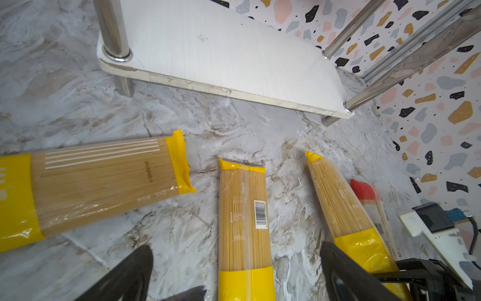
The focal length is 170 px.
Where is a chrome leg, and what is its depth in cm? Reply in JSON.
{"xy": [435, 46], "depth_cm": 27.9}
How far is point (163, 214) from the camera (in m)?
0.22
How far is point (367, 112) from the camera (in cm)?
59.8
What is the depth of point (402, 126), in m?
0.63
